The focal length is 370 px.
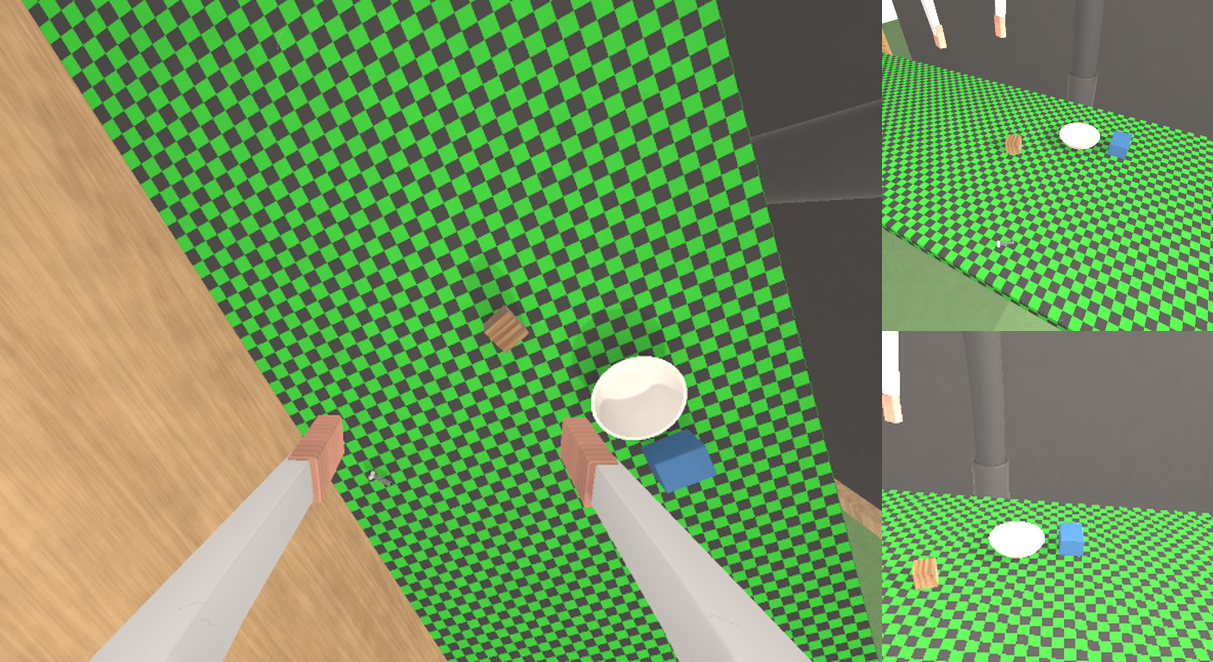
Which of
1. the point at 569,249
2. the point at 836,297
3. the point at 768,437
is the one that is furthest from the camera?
the point at 836,297

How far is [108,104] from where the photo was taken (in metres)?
0.332

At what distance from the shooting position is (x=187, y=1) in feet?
1.006

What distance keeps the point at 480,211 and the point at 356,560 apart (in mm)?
659

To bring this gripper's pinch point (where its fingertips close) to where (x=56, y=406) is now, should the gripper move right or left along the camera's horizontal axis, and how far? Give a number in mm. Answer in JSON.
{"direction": "left", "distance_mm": 377}

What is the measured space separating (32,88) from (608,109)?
69.4 cm

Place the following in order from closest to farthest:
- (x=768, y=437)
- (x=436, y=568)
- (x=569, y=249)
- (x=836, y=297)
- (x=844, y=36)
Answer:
(x=569, y=249), (x=768, y=437), (x=436, y=568), (x=844, y=36), (x=836, y=297)

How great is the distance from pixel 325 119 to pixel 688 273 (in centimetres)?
35.6

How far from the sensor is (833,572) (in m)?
0.426

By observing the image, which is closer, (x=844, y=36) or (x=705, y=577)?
(x=705, y=577)

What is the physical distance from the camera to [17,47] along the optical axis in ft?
1.576

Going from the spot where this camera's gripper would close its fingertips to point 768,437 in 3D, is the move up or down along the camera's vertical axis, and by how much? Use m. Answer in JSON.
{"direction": "down", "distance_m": 0.069}

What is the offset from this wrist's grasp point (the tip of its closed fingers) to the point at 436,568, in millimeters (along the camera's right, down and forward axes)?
(-10, 251, 311)

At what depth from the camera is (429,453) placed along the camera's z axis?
41.4cm

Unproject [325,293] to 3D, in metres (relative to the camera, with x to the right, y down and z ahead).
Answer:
(-0.115, -0.038, 0.369)

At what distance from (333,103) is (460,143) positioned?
0.377 feet

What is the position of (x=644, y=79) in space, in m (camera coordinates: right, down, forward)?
(0.166, -0.205, 0.302)

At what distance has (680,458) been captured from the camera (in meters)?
0.362

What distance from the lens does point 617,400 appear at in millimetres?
378

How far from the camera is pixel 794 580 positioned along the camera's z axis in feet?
1.419

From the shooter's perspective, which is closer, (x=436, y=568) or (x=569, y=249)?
(x=569, y=249)

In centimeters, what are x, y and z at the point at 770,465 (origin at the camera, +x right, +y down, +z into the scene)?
(35.0, 14.2, 39.3)

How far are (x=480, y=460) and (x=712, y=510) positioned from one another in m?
0.264

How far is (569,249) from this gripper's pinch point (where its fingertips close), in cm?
25.5

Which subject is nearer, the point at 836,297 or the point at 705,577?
the point at 705,577

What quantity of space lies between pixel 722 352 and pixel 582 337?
5.37 inches

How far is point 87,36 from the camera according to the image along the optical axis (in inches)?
12.53
